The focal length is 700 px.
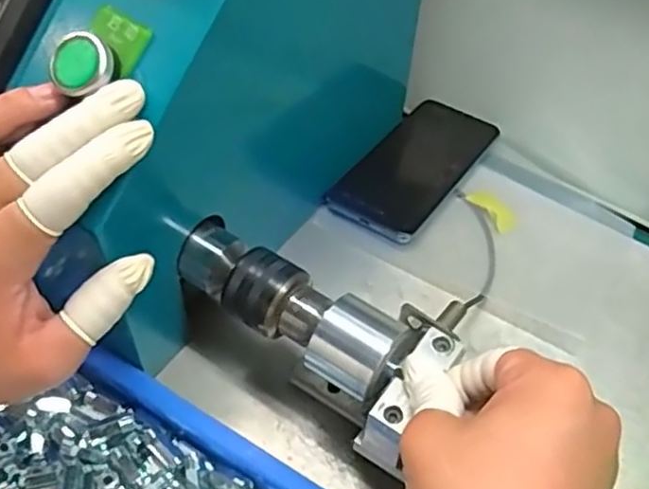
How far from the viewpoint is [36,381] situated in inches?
12.30

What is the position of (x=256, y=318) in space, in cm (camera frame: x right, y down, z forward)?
(-3.5, 3.8, 36.1)

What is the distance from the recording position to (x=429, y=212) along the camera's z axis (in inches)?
19.47

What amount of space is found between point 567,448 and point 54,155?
0.236m

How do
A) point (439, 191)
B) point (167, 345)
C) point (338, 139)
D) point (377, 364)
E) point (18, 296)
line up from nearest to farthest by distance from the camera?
1. point (18, 296)
2. point (377, 364)
3. point (167, 345)
4. point (439, 191)
5. point (338, 139)

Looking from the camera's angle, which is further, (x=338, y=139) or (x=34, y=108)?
(x=338, y=139)

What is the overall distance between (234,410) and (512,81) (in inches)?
12.95

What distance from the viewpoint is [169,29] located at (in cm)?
31.6

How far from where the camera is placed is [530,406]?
0.261m

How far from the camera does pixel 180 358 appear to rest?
0.430m

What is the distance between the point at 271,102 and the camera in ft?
1.763

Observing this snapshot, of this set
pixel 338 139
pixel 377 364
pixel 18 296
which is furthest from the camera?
pixel 338 139

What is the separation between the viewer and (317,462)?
38.9cm

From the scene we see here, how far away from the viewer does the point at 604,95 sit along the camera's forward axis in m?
0.528

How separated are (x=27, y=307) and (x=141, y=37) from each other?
0.129 metres

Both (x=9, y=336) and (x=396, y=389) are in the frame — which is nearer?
(x=9, y=336)

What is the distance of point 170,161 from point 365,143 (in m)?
0.158

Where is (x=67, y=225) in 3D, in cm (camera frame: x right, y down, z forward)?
(-10.8, -0.8, 29.8)

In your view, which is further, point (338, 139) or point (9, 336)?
point (338, 139)

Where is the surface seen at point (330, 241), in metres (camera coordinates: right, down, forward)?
(0.004, -0.002, 0.493)

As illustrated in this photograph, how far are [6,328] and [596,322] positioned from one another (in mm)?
356

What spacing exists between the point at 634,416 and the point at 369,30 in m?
0.316

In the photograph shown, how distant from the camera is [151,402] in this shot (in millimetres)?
403
